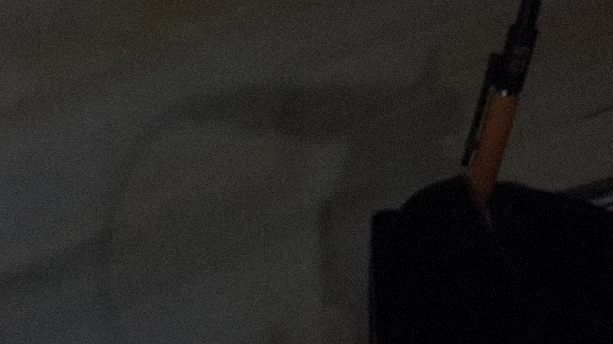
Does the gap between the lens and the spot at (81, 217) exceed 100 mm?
Yes.
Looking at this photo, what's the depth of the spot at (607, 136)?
331 mm.
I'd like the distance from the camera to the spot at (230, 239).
337 mm.
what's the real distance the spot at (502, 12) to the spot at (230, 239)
228 mm.
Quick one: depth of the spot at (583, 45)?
331 mm.
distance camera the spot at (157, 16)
337 mm.
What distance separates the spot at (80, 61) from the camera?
338 mm.
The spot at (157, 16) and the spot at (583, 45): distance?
276 mm.
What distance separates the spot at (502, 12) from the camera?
332 mm.
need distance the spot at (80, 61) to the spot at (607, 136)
340 mm.
